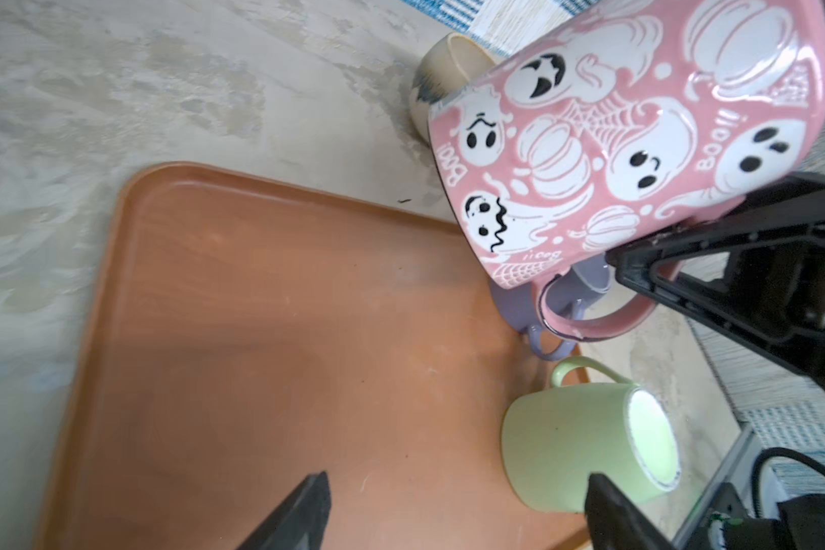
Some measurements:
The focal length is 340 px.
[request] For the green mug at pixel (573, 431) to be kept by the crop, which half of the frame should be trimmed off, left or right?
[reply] left
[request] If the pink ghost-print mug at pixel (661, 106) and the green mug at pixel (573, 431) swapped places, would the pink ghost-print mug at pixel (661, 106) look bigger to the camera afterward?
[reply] no
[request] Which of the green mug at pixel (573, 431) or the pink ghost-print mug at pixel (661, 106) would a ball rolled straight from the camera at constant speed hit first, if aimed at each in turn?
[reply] the pink ghost-print mug
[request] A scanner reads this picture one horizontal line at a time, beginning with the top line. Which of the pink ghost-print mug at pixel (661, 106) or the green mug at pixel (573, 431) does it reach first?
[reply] the pink ghost-print mug
